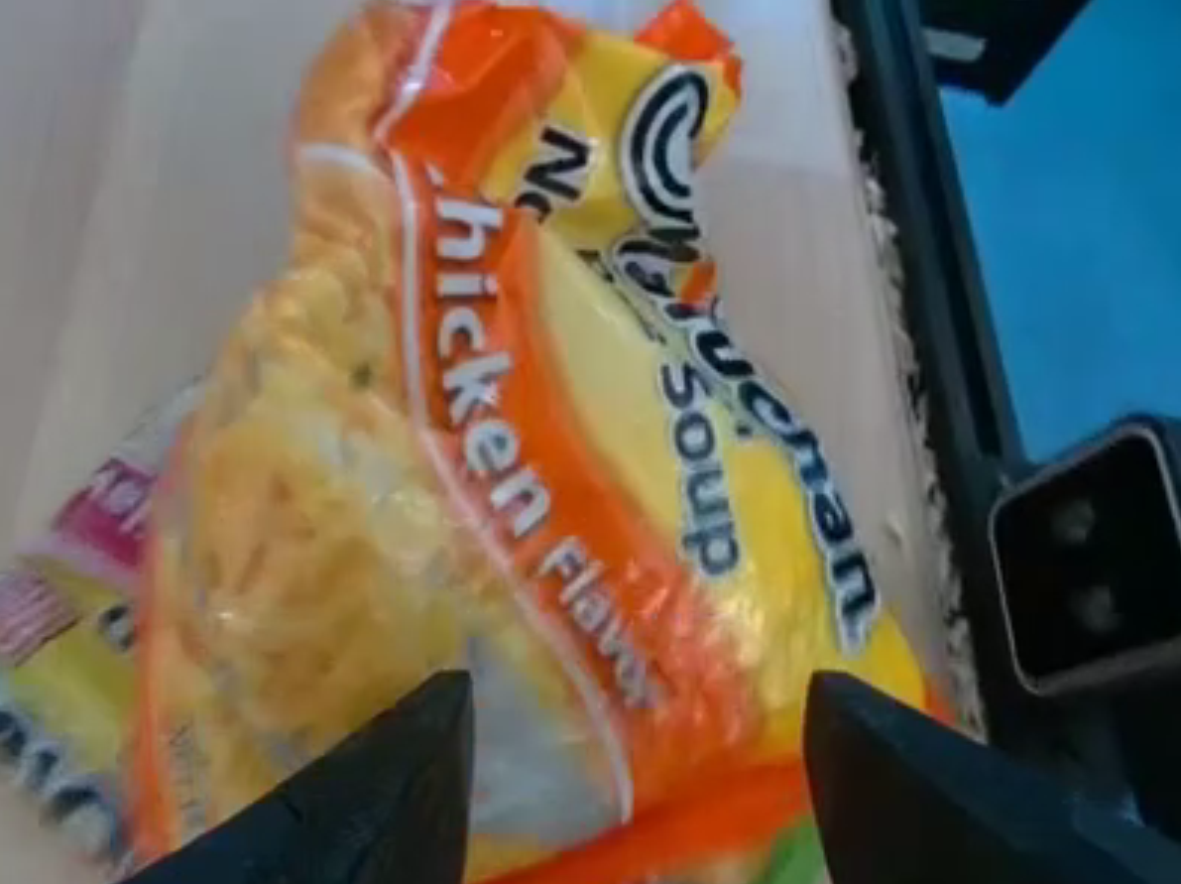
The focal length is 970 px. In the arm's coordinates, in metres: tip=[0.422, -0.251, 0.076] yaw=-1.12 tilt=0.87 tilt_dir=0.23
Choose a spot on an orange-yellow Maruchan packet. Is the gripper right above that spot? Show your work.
Orange-yellow Maruchan packet: at (501, 486)
Spot straight below the gripper: (617, 724)
Gap right in the image: about -0.017 m
Gap up in the image: about 0.022 m
Image right, in the arm's axes = (cos(yaw), sin(yaw)) = (cos(-1.12), sin(-1.12)) = (0.436, -0.900)
Image up, in the arm's axes = (-sin(yaw), cos(yaw)) = (0.900, 0.436)
Move = gap right * image right + gap up * image up = -0.017 * (0.436, -0.900) + 0.022 * (0.900, 0.436) = (0.012, 0.025) m
Target = tip + move = (0.422, -0.251) + (0.012, 0.025) = (0.434, -0.226) m
Distance to move = sqrt(0.012^2 + 0.025^2) = 0.028 m
Lined up (within 0.02 m)? 0.028 >= 0.02, so no
